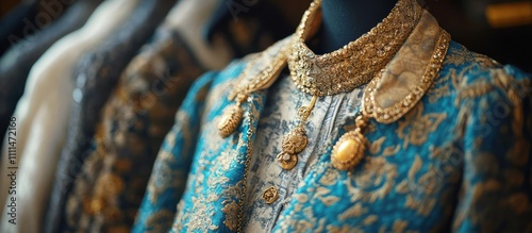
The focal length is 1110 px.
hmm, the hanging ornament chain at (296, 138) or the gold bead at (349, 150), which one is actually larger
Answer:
hanging ornament chain
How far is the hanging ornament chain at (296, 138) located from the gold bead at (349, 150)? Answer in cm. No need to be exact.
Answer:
8
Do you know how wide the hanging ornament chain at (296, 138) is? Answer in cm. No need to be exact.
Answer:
2
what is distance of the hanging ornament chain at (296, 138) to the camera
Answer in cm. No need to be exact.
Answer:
112
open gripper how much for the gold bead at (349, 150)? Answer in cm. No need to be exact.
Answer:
3
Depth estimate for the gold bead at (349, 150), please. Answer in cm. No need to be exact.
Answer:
106
